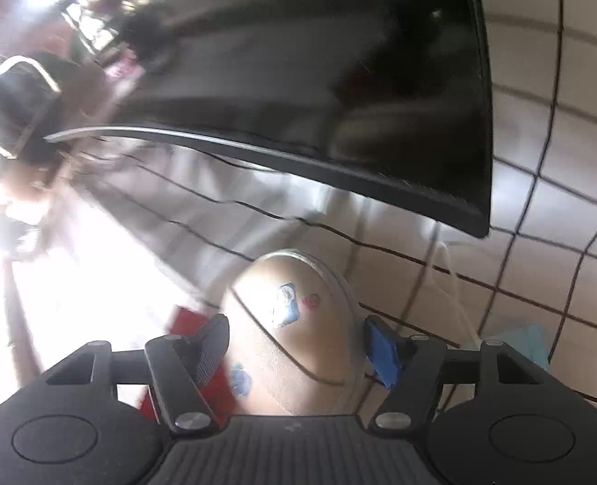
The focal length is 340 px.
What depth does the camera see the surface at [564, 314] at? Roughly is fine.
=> 134mm
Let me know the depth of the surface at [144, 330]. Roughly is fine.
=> 229mm
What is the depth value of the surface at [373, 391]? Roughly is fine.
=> 175mm
